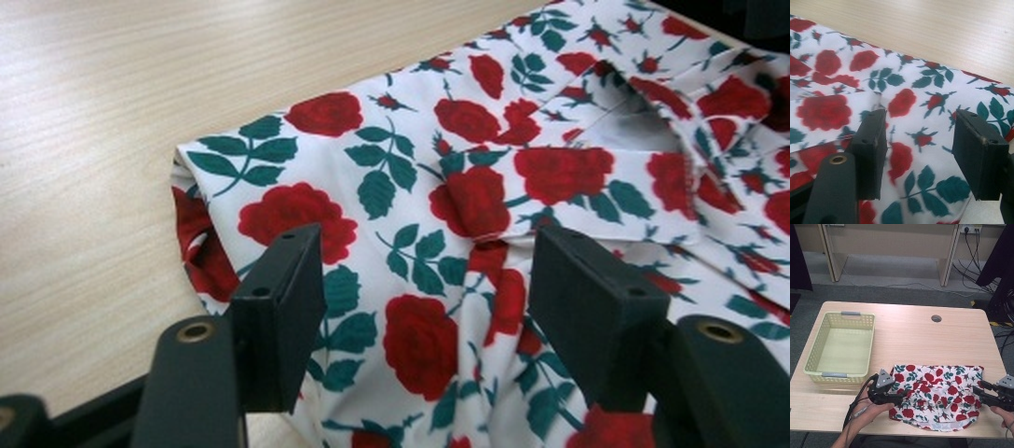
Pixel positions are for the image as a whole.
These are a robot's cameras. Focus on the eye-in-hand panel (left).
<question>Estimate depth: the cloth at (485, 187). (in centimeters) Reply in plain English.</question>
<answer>The distance from the camera to the cloth at (485, 187) is 16.1 centimeters.</answer>
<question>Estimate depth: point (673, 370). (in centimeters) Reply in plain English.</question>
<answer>The distance from the camera to point (673, 370) is 6.2 centimeters.</answer>
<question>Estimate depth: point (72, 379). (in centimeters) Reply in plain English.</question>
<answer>The distance from the camera to point (72, 379) is 11.7 centimeters.</answer>
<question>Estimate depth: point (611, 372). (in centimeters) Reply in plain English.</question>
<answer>The distance from the camera to point (611, 372) is 7.0 centimeters.</answer>
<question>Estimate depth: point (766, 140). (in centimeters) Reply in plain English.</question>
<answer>The distance from the camera to point (766, 140) is 23.4 centimeters.</answer>
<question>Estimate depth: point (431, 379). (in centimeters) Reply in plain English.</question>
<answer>The distance from the camera to point (431, 379) is 12.2 centimeters.</answer>
